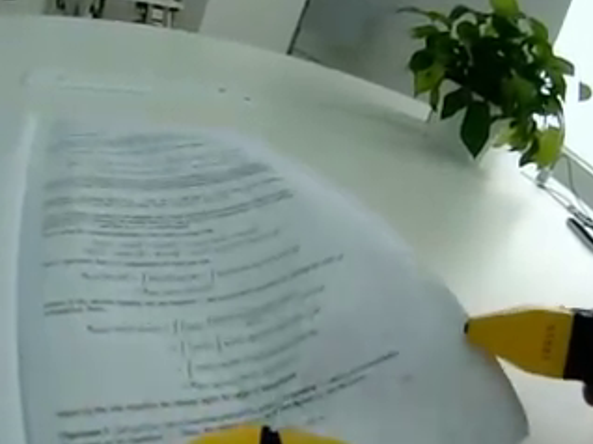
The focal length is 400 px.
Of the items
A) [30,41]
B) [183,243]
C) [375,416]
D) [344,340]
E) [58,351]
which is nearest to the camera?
[58,351]

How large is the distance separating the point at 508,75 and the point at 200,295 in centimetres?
61.5

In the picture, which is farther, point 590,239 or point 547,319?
point 590,239

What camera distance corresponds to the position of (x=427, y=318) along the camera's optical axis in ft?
0.566

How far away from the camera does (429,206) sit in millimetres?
393

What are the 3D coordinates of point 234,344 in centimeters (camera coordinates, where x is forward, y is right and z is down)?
(14.0, -2.3, 4.5)

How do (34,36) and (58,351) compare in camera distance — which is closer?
(58,351)

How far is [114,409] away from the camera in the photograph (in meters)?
0.100

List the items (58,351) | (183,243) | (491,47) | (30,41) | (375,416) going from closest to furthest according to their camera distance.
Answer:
(58,351), (375,416), (183,243), (30,41), (491,47)

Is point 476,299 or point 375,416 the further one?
point 476,299

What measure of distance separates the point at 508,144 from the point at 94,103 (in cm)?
73.6

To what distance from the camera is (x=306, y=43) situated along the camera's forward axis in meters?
3.450

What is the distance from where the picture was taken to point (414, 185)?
1.419ft

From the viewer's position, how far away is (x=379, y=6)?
9.219ft

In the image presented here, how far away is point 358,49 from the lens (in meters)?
2.990

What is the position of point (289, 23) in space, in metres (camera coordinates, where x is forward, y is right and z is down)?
(2.755, -0.029, -1.534)

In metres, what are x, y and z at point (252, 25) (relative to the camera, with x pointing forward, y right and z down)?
(2.609, -0.298, -1.447)

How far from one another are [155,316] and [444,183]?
444mm

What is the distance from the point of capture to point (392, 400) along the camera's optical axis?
0.137m

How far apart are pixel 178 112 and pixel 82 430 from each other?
12.55 inches

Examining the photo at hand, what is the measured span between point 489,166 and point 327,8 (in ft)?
10.003

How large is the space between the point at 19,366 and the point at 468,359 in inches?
7.11

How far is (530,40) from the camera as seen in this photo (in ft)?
2.006
